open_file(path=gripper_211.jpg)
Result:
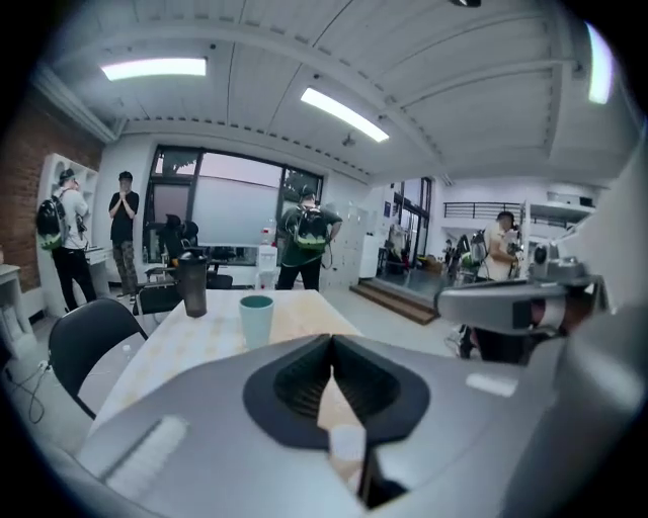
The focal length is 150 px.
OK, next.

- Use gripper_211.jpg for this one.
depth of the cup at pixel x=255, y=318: 0.30 metres
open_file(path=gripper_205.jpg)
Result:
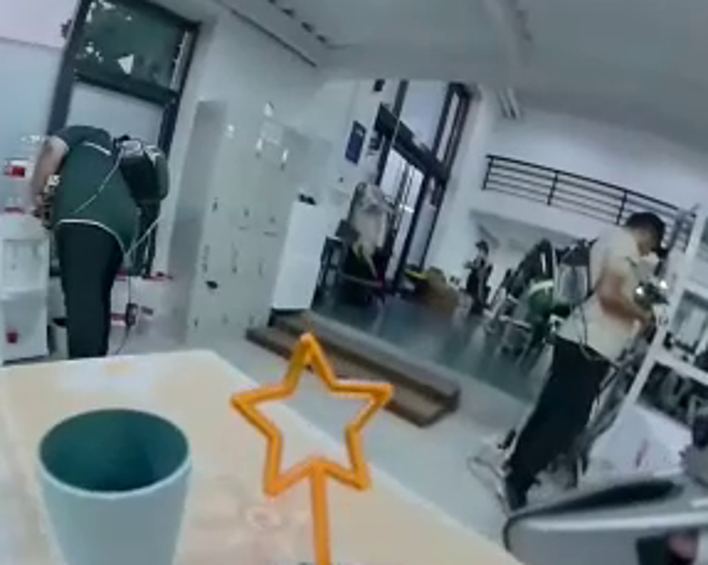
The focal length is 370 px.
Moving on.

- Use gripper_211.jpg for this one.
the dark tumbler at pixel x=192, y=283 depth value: 0.36 metres
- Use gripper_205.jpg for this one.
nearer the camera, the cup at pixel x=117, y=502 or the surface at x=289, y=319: the cup at pixel x=117, y=502
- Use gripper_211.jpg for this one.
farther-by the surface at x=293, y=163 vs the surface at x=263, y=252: 0.46 metres
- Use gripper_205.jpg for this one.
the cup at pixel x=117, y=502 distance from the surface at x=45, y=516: 0.16 metres
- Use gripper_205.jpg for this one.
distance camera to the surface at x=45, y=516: 0.18 metres
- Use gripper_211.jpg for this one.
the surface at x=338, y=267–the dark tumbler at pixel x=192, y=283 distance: 2.76 metres
